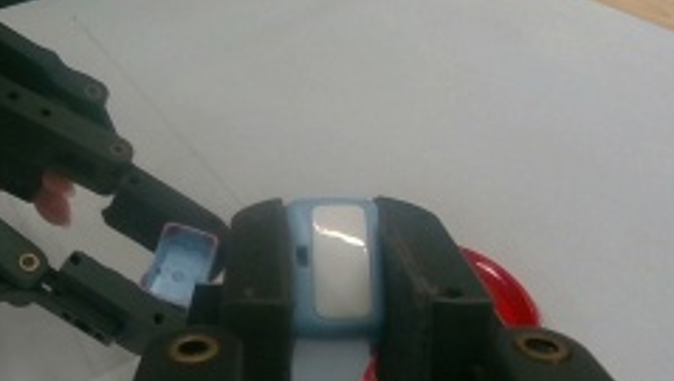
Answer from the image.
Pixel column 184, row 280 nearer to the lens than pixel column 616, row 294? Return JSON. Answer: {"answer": true}
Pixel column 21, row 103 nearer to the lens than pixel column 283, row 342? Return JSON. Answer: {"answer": false}
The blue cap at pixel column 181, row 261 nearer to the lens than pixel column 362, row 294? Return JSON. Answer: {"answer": false}
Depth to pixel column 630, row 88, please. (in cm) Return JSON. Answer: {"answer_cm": 35.9}
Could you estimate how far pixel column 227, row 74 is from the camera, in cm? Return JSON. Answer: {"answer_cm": 37.3}
